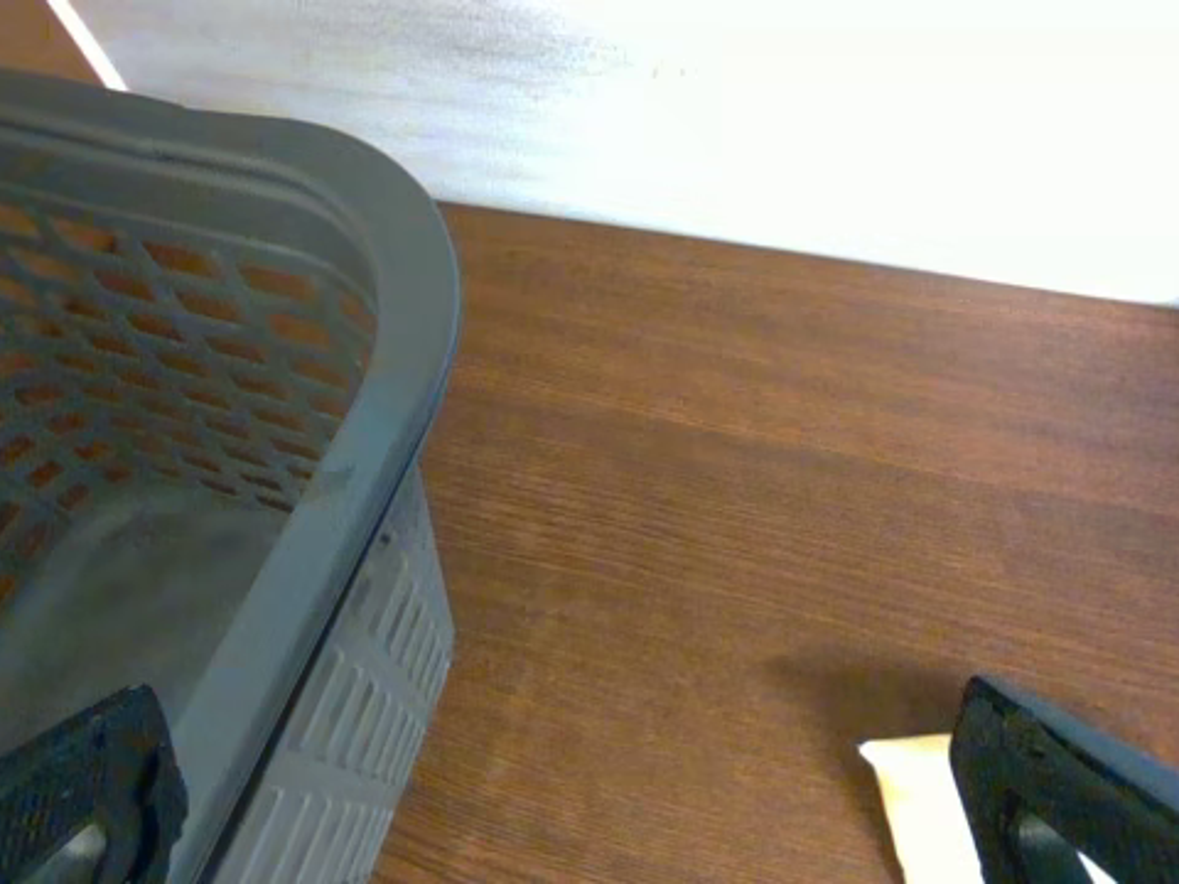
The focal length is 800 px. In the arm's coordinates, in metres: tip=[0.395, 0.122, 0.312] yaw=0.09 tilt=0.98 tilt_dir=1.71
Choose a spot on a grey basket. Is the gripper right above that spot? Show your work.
Grey basket: pixel (119, 293)
Going straight down, the gripper lands at: (613, 858)
Gap right in the picture ≈ -0.176 m
Gap up in the picture ≈ 0.177 m
Picture right, in the arm's axes = (cos(yaw), sin(yaw)) = (cos(0.09), sin(0.09)) = (0.996, 0.090)
Picture up, in the arm's axes = (-sin(yaw), cos(yaw)) = (-0.090, 0.996)
Move = gap right * picture right + gap up * picture up = -0.176 * (0.996, 0.090) + 0.177 * (-0.090, 0.996) = (-0.191, 0.160) m
Target = tip + move = (0.395, 0.122) + (-0.191, 0.160) = (0.204, 0.282) m
Distance to move = sqrt((-0.191)^2 + 0.160^2) = 0.249 m
Lined up (within 0.02 m)? 0.249 >= 0.02, so no
